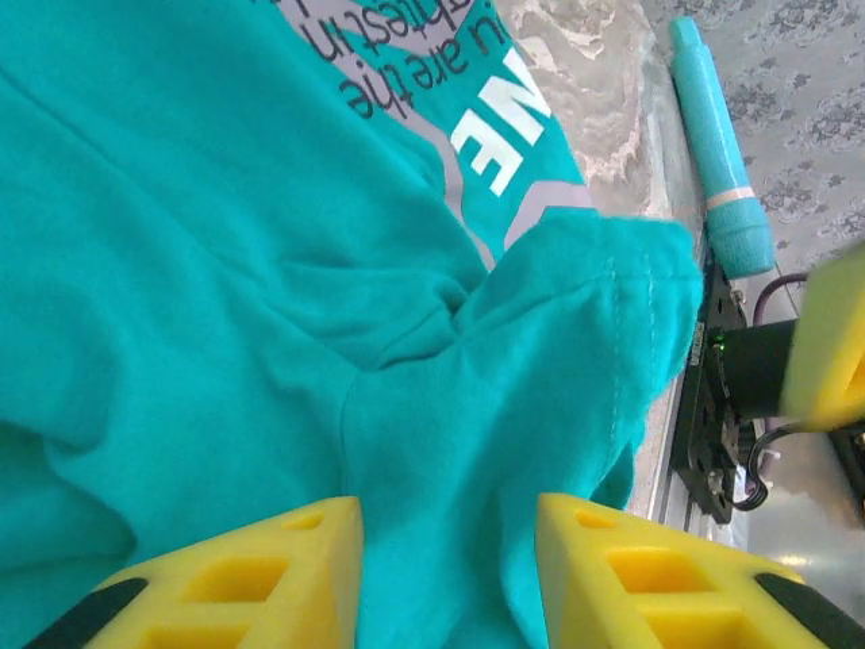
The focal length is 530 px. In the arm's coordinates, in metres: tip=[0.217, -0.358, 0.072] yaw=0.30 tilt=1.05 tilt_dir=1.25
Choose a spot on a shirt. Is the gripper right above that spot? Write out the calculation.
Shirt: pixel (245, 271)
Going straight down, the gripper lands at: (318, 521)
Gap right in the image ≈ -0.025 m
Gap up in the image ≈ 0.054 m
Image right, in the arm's axes = (cos(yaw), sin(yaw)) = (cos(0.30), sin(0.30)) = (0.955, 0.296)
Image up, in the arm's axes = (-sin(yaw), cos(yaw)) = (-0.296, 0.955)
Move = gap right * image right + gap up * image up = -0.025 * (0.955, 0.296) + 0.054 * (-0.296, 0.955) = (-0.040, 0.044) m
Goal = tip + move = (0.217, -0.358) + (-0.040, 0.044) = (0.177, -0.314) m
Distance to move = sqrt((-0.040)^2 + 0.044^2) = 0.059 m
Lined up (within 0.02 m)? 0.059 >= 0.02, so no
